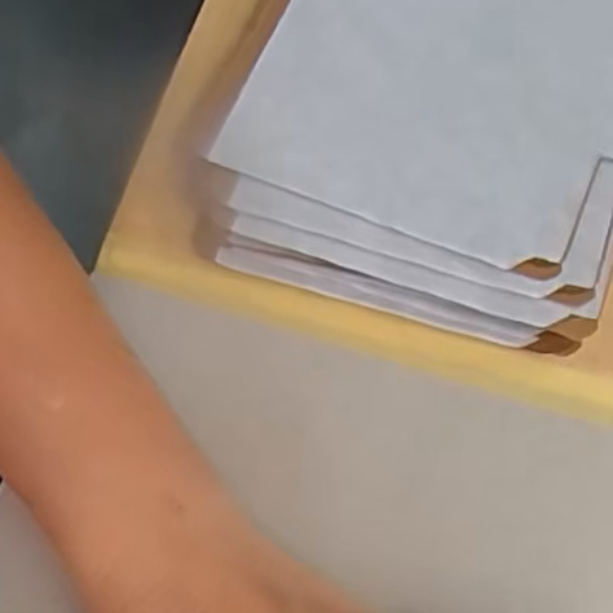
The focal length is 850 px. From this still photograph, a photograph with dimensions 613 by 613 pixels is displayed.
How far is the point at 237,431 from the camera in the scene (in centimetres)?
30.3

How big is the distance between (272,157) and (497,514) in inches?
5.95

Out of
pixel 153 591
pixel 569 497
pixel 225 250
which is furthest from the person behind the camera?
pixel 225 250

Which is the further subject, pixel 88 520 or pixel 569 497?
pixel 569 497

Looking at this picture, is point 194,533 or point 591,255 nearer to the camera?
point 194,533

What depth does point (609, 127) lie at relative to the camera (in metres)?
0.314

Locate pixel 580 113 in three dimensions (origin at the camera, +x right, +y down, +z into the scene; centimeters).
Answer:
(10.3, -7.2, 31.8)

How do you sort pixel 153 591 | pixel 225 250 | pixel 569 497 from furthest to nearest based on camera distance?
pixel 225 250
pixel 569 497
pixel 153 591

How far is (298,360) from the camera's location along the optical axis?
0.309m

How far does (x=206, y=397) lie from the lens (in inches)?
12.13

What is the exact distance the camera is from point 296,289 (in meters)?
0.315

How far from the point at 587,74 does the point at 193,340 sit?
0.180 m

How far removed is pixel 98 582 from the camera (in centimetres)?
24.2

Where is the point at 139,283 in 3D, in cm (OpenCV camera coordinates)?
(-6.2, -0.8, 32.2)

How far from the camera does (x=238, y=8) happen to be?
362mm

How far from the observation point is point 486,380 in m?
0.300

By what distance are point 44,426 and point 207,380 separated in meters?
0.074

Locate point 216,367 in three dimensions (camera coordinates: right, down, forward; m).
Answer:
(-0.032, 0.022, 0.311)

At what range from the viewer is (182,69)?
0.354 meters

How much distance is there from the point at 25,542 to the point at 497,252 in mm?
190

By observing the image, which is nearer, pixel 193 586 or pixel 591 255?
pixel 193 586

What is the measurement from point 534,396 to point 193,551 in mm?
130

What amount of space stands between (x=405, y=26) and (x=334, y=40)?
1.12 inches
